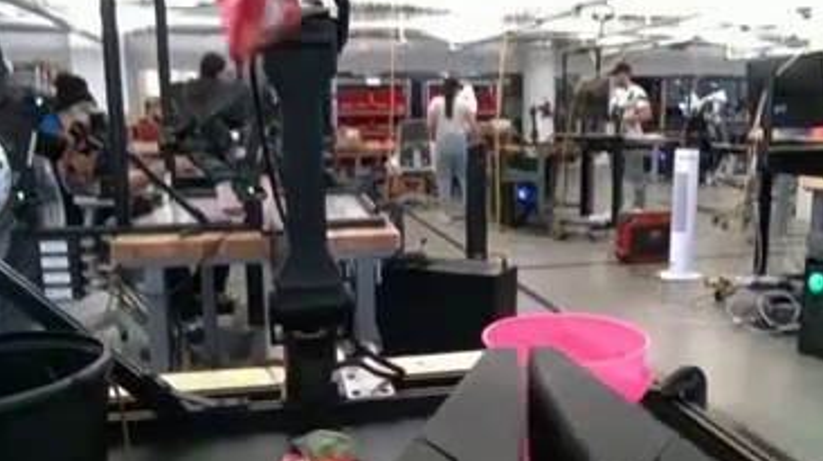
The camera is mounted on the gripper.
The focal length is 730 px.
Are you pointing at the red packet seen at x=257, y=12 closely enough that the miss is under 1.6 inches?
Nope
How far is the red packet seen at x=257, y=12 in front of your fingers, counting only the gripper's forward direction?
About 6.1 inches, forward only.
